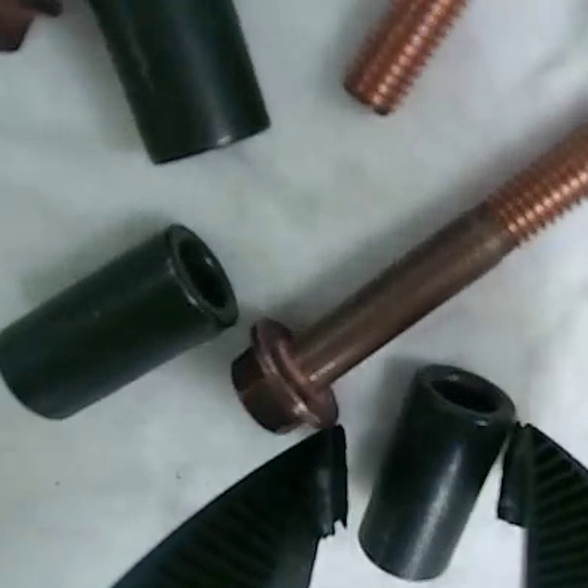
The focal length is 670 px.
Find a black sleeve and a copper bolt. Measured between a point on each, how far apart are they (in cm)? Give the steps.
Black sleeve: pixel (435, 447), depth ~ 10.8 cm
Copper bolt: pixel (456, 261), depth ~ 9.9 cm
Gap across the image ~ 2.9 cm
Depth gap = 10.8 - 9.9 = 0.9 cm
Straight-line distance = sqrt(gap across the image**2 + depth gap**2) = sqrt(2.9**2 + 0.9**2) = 3.0 cm
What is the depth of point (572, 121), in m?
0.100
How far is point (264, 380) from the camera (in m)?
0.102
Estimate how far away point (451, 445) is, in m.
0.107
